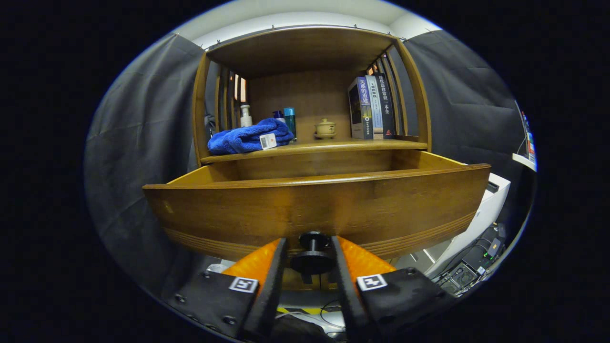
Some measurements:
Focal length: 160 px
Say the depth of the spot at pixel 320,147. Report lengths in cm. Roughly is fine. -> 31
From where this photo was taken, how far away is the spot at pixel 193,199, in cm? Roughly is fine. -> 15
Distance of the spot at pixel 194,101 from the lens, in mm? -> 271
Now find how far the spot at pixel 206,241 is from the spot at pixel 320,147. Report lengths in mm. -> 279
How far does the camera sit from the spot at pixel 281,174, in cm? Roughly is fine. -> 46
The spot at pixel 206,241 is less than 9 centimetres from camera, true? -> nope
